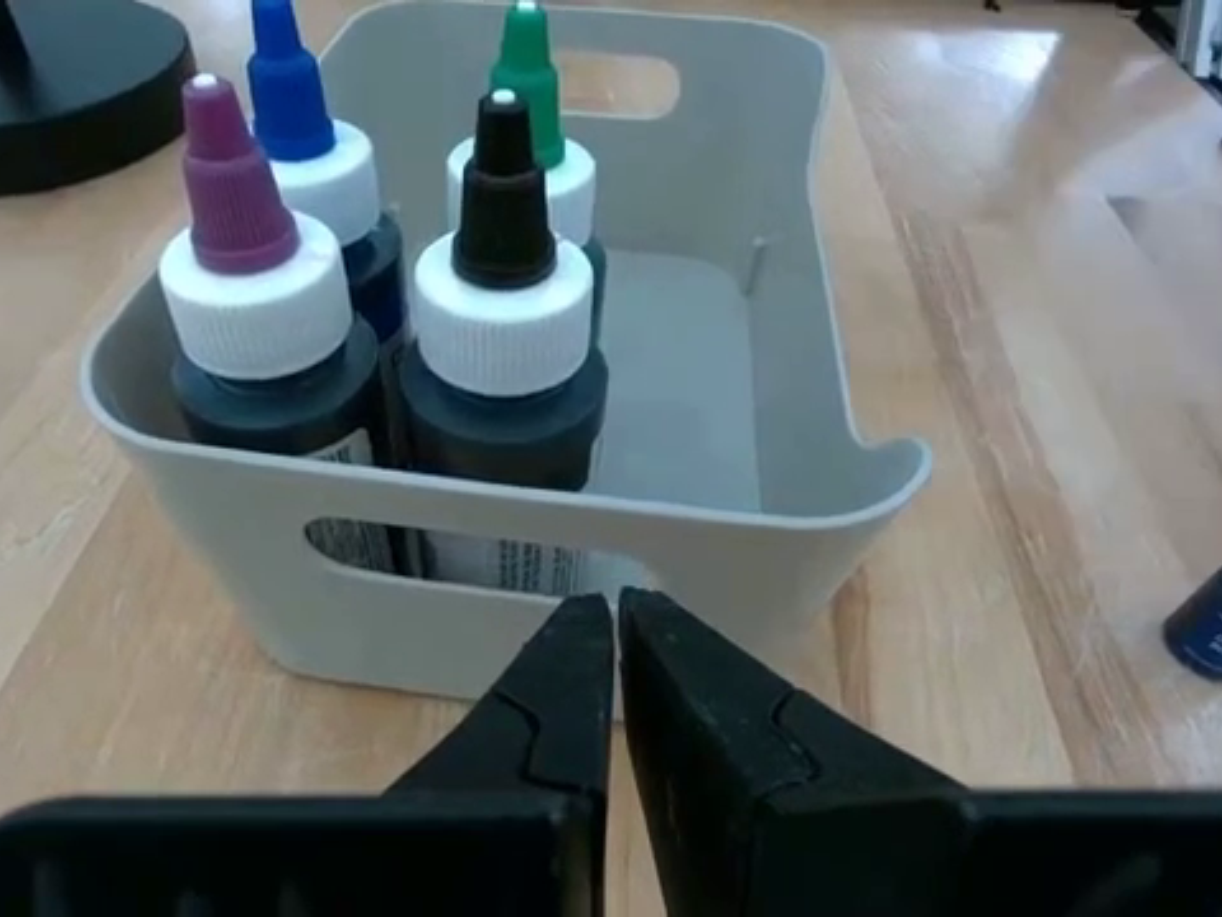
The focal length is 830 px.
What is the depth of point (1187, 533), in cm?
21.9
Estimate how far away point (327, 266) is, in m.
0.132
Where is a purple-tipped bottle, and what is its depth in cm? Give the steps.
Position in the image: (278, 385)
Edges: (162, 284), (341, 262)
Span in the image = sqrt((341 - 162)^2 + (284 - 262)^2) = 180 px
True span: about 2.8 cm
Distance = focal length * true span / span in the image = 830 * 2.8 / 180 = 12.9 cm
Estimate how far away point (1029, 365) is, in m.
0.266
